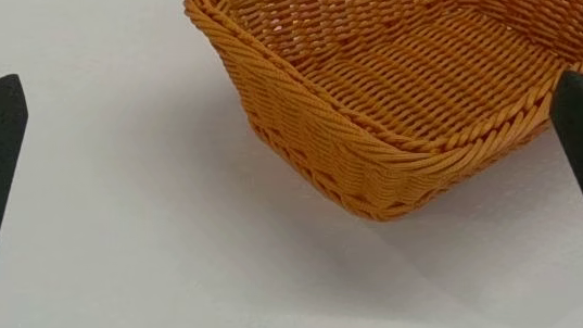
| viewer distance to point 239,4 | 17.0 in |
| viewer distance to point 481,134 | 13.4 in |
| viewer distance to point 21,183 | 15.4 in |
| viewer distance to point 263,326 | 13.5 in |
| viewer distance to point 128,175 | 15.9 in |
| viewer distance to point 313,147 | 14.8 in |
